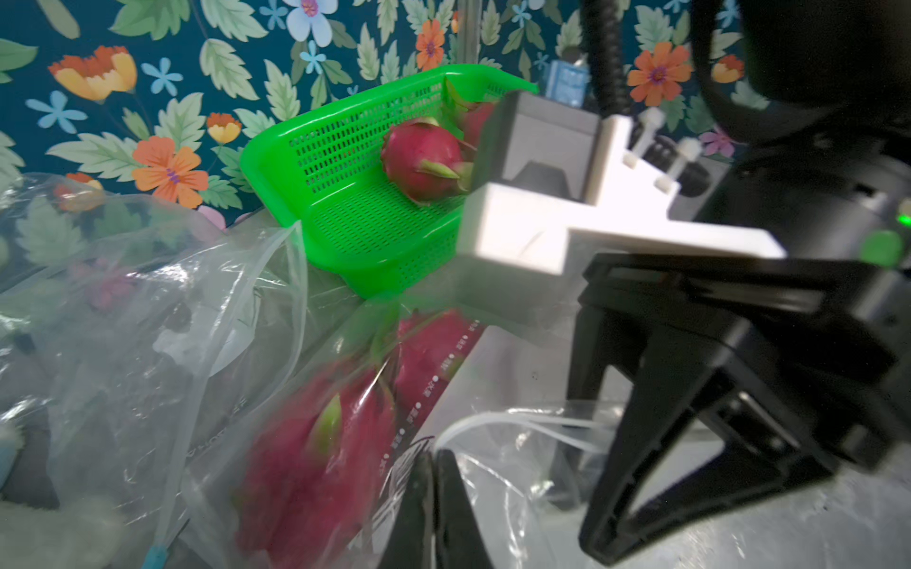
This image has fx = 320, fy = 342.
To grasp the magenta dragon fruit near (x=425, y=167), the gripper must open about 0.100 meters.
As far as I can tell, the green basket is 0.424 meters from the camera.
